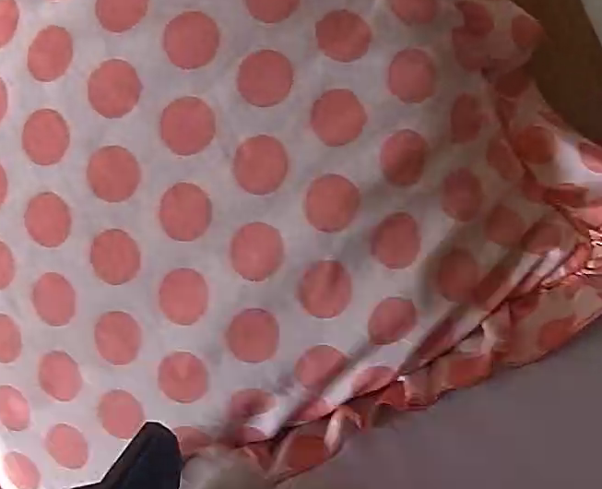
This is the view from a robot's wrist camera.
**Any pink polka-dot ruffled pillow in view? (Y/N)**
Y.

